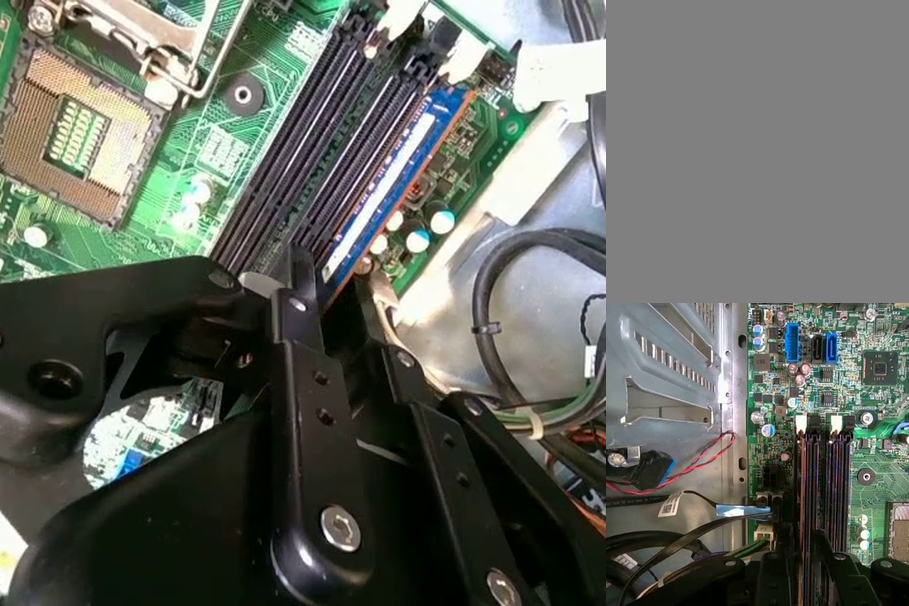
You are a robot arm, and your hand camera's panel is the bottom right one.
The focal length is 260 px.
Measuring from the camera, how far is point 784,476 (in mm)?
176

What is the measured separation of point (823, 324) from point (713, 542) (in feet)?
0.554

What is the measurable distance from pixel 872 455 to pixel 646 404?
6.45 inches

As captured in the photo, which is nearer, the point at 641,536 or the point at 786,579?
the point at 786,579

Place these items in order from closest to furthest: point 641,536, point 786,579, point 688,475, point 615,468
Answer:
point 786,579, point 615,468, point 641,536, point 688,475

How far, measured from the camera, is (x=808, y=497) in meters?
0.165

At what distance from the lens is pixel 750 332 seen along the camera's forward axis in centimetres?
17.2

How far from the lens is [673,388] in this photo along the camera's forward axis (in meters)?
0.109

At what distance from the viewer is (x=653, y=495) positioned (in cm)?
20.1

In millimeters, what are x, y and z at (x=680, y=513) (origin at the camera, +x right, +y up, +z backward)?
(-56, -43, -197)

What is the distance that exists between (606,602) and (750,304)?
0.773ft

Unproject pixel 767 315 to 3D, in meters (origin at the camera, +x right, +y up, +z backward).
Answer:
(0.006, 0.087, -0.166)

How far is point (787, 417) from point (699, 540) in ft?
0.345

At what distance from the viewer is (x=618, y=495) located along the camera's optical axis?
20.1cm

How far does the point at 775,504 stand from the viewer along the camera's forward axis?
0.166 m

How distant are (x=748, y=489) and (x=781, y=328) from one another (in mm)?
109

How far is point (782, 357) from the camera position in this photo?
0.562 ft

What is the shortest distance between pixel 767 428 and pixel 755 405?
0.019 m

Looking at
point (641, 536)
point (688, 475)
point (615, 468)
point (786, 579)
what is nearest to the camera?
point (786, 579)

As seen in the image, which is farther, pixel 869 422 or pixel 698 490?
pixel 698 490

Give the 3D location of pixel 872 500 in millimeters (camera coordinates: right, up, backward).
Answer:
(79, -32, -173)

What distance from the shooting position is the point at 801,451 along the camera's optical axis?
166mm

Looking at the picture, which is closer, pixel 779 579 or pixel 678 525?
pixel 779 579
